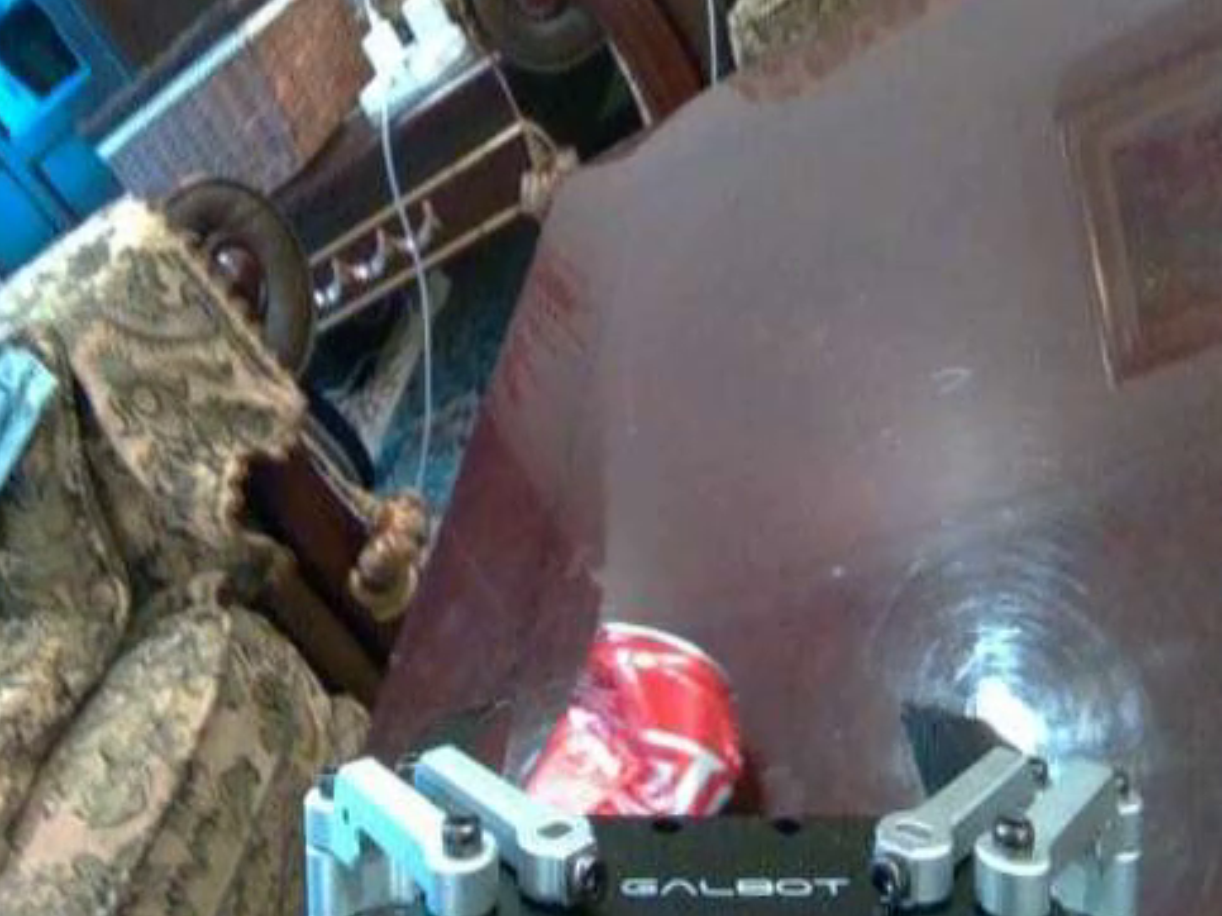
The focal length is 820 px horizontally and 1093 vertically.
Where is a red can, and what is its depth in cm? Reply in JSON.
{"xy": [654, 724], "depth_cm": 26.1}
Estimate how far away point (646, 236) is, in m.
0.592
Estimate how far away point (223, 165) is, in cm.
142.3
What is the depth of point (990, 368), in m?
0.344
